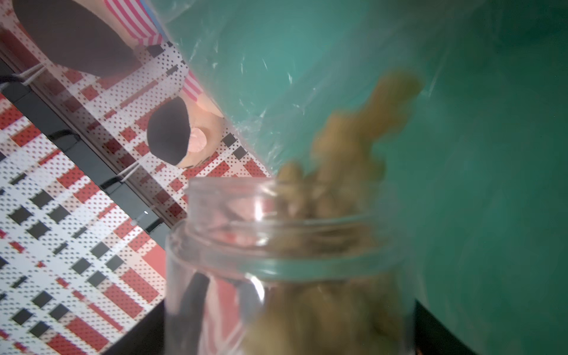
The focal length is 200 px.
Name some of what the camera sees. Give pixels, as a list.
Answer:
- teal bin (476, 153)
- open jar (277, 246)

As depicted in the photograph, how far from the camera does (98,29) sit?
0.252 m

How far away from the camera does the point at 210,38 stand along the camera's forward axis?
0.467 ft

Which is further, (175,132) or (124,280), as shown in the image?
(124,280)

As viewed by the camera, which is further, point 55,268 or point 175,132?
point 55,268

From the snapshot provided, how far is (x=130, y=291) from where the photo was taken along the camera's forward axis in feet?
1.156

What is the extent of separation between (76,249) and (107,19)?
0.332 metres

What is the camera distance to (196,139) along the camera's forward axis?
10.63 inches

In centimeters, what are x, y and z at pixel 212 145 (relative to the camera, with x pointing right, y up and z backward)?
(-11.0, 4.2, -29.5)

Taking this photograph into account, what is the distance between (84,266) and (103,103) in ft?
0.840

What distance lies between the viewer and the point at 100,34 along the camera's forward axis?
0.256 m

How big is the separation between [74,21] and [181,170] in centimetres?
21.8

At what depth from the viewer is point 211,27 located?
13.6 centimetres

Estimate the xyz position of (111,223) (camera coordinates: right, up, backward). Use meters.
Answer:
(-0.300, -0.076, -0.340)

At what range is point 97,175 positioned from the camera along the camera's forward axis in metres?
0.298

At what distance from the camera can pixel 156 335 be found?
65 millimetres

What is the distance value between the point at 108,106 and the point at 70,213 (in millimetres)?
174

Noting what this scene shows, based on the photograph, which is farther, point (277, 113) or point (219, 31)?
point (277, 113)
